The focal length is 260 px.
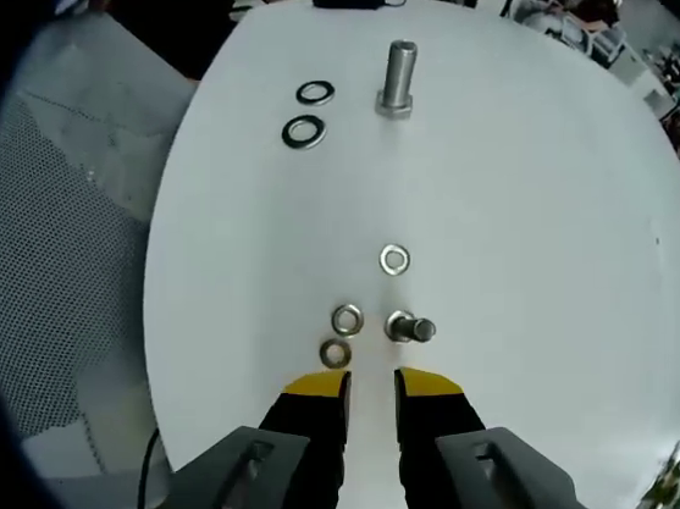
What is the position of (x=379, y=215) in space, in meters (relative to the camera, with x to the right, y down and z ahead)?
(0.026, -0.026, 0.169)

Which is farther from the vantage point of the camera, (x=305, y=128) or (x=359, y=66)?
(x=359, y=66)

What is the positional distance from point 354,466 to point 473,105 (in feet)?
1.042

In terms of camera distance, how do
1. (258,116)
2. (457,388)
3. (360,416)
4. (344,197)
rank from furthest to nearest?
1. (258,116)
2. (344,197)
3. (360,416)
4. (457,388)

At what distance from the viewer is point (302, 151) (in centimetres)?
18.5

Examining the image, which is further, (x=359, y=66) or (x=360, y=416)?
(x=359, y=66)

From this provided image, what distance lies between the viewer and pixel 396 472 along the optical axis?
12.5 centimetres

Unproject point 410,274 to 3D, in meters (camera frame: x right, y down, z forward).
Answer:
(0.045, 0.012, 0.158)

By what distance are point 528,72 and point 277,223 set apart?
1.255 feet

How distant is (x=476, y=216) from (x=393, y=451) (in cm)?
17.3

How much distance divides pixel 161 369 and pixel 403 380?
180mm

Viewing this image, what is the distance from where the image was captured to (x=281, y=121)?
195 millimetres

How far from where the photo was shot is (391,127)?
7.38 inches

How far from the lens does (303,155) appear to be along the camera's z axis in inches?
7.25

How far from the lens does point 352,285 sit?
0.520 feet

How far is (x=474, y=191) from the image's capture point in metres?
0.170

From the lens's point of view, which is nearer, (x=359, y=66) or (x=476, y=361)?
(x=476, y=361)

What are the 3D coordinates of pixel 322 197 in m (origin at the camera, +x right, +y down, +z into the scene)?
(-0.012, -0.039, 0.174)

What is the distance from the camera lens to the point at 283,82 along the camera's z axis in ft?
0.691

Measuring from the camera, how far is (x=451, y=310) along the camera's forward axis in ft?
0.494

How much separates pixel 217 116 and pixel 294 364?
22.9 cm

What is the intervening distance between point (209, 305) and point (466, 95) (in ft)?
0.957

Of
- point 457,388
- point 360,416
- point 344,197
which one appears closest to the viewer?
point 457,388
